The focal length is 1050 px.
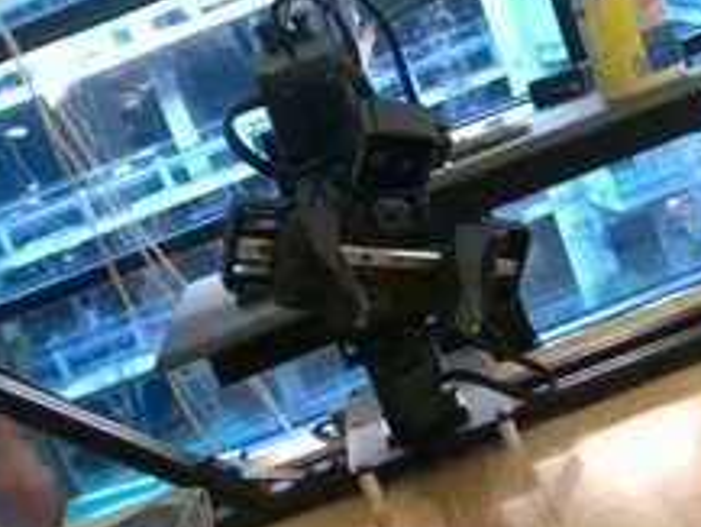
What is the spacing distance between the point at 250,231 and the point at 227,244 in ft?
0.07

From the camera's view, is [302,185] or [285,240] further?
[302,185]

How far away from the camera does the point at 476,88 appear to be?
283.2 cm

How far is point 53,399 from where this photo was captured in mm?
726

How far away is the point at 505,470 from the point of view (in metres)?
0.70

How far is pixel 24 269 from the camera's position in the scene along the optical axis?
2959mm

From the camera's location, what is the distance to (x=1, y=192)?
2917mm

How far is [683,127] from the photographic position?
3.845 ft

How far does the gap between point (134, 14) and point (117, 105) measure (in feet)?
0.80

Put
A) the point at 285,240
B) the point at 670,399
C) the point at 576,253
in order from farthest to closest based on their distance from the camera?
the point at 576,253 → the point at 670,399 → the point at 285,240

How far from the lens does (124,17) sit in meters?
2.88

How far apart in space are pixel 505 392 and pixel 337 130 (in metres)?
0.25

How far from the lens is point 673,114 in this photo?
1166 mm

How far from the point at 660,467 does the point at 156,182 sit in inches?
97.46

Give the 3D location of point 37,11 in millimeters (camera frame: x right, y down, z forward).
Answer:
(-827, -660, 2851)

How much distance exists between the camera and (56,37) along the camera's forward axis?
2868 mm

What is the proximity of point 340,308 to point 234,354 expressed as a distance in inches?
21.51

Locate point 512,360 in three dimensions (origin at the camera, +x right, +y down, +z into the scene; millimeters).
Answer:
(123, 75, 791)

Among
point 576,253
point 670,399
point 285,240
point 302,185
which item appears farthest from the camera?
point 576,253

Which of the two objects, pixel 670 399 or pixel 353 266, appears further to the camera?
pixel 670 399

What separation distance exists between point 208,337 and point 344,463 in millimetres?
366

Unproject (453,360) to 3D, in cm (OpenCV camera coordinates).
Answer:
(8.3, 7.9, 83.2)
